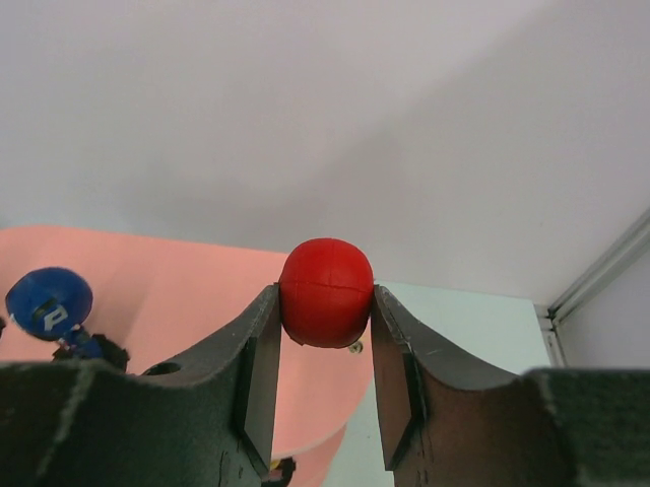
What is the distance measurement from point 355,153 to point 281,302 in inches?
18.93

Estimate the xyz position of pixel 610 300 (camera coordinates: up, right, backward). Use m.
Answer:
(-0.097, 0.503, -0.702)

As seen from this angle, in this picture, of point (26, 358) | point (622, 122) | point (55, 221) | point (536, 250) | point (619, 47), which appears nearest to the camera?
point (26, 358)

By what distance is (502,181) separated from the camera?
23.77 inches

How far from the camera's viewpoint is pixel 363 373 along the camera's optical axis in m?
0.32

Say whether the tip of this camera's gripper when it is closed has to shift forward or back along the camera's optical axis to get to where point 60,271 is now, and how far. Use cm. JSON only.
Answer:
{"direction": "forward", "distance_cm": 9.1}

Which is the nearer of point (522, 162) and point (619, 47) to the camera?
point (619, 47)

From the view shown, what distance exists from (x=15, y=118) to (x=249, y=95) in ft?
1.21

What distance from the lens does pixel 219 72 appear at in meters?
0.51

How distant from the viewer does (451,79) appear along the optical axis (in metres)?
0.49

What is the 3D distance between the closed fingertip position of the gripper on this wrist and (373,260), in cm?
63.4

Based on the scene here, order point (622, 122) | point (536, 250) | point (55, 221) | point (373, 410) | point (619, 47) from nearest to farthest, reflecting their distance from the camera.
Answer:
point (619, 47) < point (622, 122) < point (373, 410) < point (536, 250) < point (55, 221)

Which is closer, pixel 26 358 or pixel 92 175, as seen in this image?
pixel 26 358

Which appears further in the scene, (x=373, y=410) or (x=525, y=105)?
(x=373, y=410)

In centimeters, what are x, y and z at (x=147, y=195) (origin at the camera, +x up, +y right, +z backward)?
(8.9, -31.8, -69.2)

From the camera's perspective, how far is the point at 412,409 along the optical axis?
0.07 m

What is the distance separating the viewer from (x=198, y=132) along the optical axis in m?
0.58

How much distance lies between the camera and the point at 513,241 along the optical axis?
706mm

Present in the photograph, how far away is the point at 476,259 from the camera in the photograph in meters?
0.75

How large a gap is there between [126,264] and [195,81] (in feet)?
0.94

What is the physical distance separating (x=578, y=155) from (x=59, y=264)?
0.65m

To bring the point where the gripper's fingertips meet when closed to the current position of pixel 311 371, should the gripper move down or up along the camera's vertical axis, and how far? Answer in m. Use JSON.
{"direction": "down", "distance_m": 0.082}

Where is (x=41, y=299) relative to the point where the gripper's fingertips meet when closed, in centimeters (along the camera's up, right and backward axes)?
(-1.4, -16.5, -7.7)

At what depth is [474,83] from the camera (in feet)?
1.62

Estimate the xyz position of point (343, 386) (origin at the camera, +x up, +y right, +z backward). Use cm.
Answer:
(-10.8, 1.1, -30.7)

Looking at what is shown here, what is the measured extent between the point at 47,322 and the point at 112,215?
0.58 meters

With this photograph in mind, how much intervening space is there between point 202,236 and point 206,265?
1.394ft
